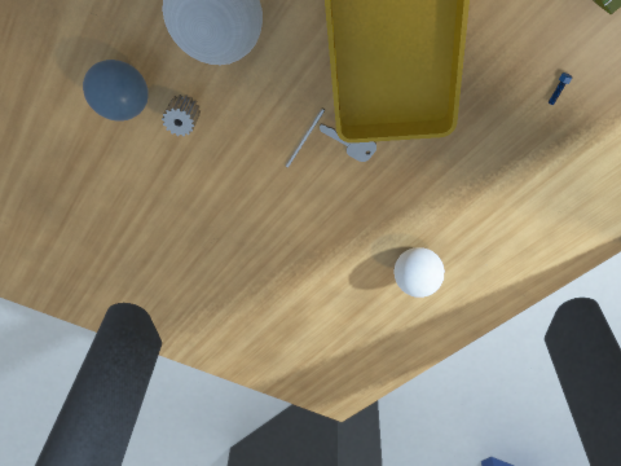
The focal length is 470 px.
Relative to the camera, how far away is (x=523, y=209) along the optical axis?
0.407 m

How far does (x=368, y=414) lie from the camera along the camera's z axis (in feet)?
6.036

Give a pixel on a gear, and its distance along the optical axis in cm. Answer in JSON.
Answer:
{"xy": [181, 115], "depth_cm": 34.0}

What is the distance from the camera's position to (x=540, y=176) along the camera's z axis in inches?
15.09

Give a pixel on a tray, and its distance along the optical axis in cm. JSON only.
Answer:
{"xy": [396, 67], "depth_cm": 32.6}

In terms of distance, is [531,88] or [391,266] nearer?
[531,88]

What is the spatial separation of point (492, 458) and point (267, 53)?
2601 millimetres

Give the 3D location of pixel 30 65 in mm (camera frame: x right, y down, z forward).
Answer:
(-193, -116, 344)

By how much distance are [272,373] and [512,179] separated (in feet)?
1.239

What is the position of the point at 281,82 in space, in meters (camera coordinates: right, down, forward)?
(-0.020, -0.108, 0.341)

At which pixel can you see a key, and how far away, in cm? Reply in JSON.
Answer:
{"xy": [352, 149], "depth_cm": 37.2}

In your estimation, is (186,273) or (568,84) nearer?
(568,84)

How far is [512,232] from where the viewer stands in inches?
16.77

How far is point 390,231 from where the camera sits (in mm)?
432

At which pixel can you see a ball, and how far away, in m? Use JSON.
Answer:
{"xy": [214, 27], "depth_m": 0.264}

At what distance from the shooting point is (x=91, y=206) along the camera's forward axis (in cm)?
42.8

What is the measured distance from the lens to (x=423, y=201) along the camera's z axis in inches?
16.01

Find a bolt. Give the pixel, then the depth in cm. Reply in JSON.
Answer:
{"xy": [560, 87], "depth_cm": 32.5}

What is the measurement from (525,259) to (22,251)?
0.482 meters

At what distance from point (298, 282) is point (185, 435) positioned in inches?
82.84

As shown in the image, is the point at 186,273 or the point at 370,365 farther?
the point at 370,365

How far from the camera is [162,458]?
97.46 inches
